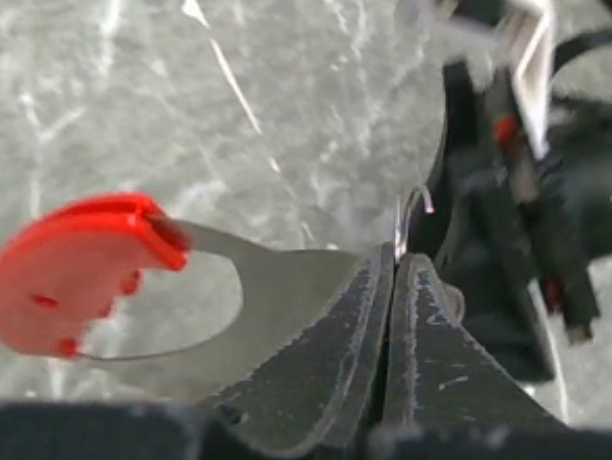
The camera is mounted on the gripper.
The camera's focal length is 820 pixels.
<question>Can you tell how far point [165, 19] is from the camera in centimetres? Leave out the unit.</question>
<answer>46.7</answer>
<question>Estimate the distance from the camera to point [359, 292]. Answer in centimetres. Leave out the unit.</question>
<answer>12.0</answer>
<question>Estimate the distance from the camera to point [190, 298]. Answer in centimetres. Leave out the unit.</question>
<answer>41.1</answer>
<question>What is the depth value of point [1, 123] in centimetres? Leave out the unit.</question>
<answer>40.8</answer>
<question>need distance point [411, 40] to point [190, 298]
Answer in centimetres. Leave out the unit.</question>
<answer>24.1</answer>
<question>Compute the depth of point [105, 94] in camera coordinates. Answer in centimetres. Leave out the unit.</question>
<answer>43.5</answer>
<question>In terms of distance from the camera, does point [411, 40] exceed point [548, 150]? Reply YES or NO.</question>
<answer>YES</answer>
